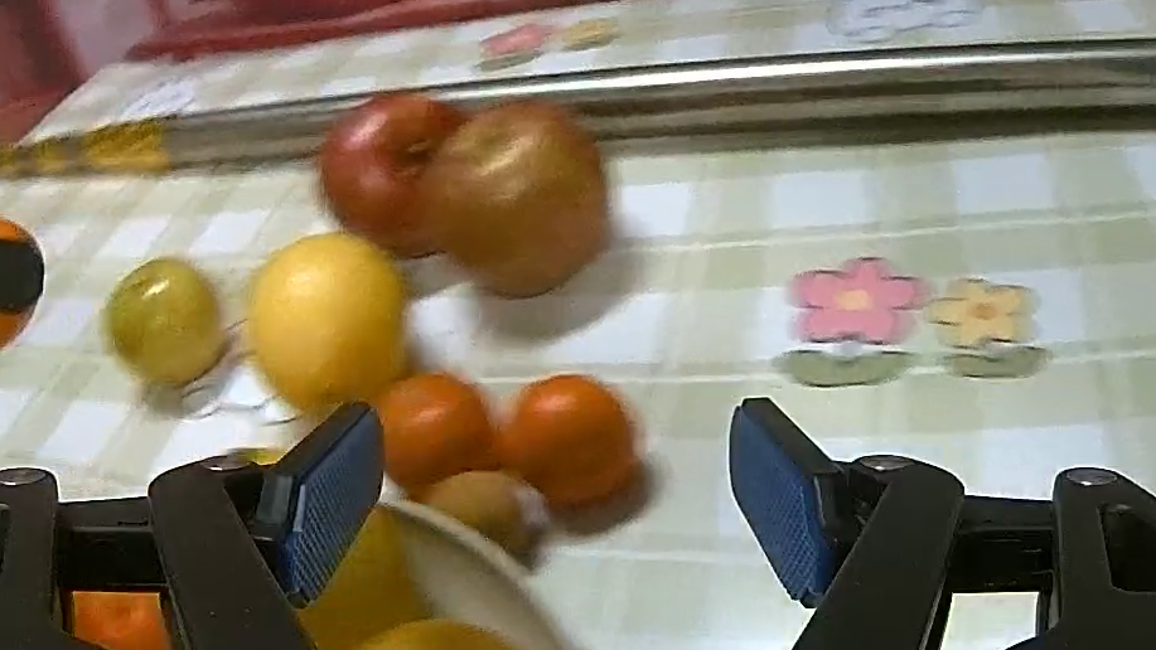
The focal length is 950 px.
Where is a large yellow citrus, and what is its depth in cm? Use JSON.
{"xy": [330, 292], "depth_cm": 27.8}
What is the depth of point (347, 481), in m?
0.113
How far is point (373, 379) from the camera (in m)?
0.279
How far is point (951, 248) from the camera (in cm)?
28.4
